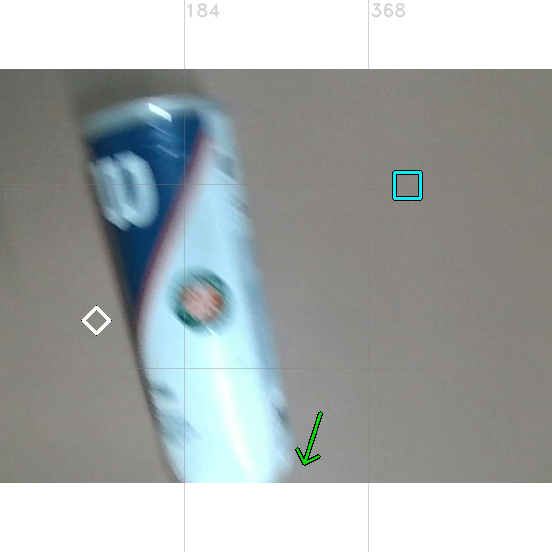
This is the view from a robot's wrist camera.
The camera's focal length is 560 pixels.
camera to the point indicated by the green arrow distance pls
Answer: ~37.5 centimeters.
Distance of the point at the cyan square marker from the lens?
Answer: ~36.9 centimeters.
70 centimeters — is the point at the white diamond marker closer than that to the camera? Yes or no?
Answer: Yes.
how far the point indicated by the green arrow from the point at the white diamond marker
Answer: ~17.0 centimeters.
